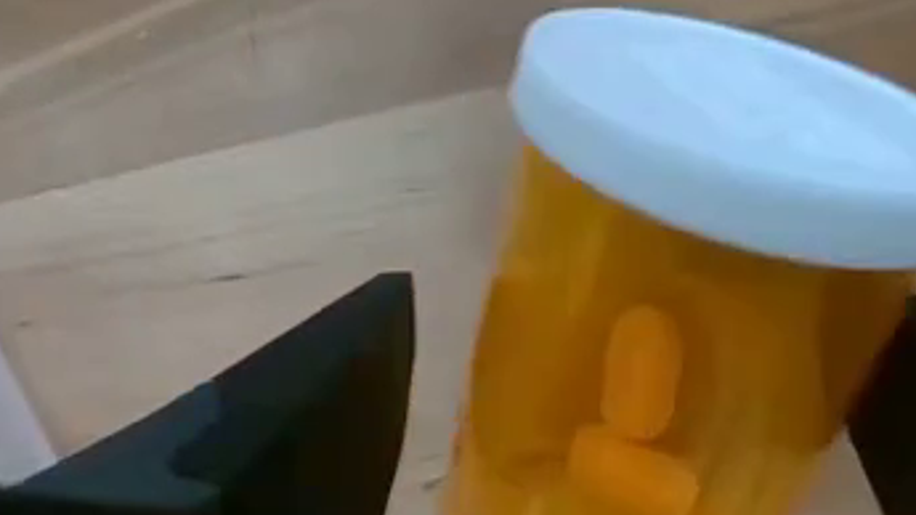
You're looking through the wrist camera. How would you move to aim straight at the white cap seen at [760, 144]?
right: 0.8 centimetres, then up: 3.0 centimetres
